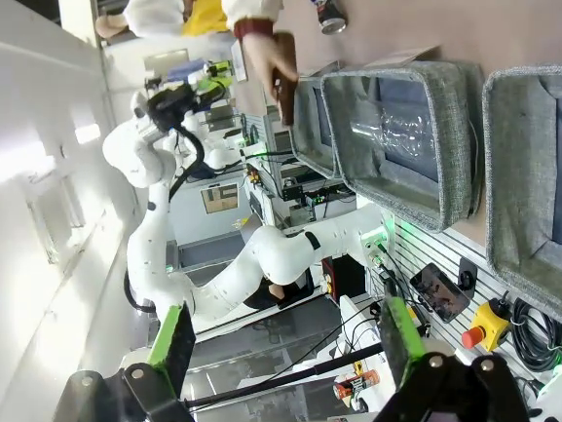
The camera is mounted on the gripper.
- the spot at pixel (257, 136)/the spot at pixel (90, 67) farther from lens: spot at pixel (90, 67)
- 3D dist the spot at pixel (370, 51) to the spot at pixel (49, 312) (meters): 2.59
- the spot at pixel (77, 162) camera range (meters): 3.38
- the spot at pixel (367, 6) camera distance (meters): 0.57
- the spot at pixel (367, 6) / the spot at pixel (90, 67) distance (meters): 5.10
- less depth (the spot at pixel (49, 312) vs the spot at pixel (370, 51)): spot at pixel (370, 51)
- the spot at pixel (66, 339) distance from viewpoint (meters): 2.20
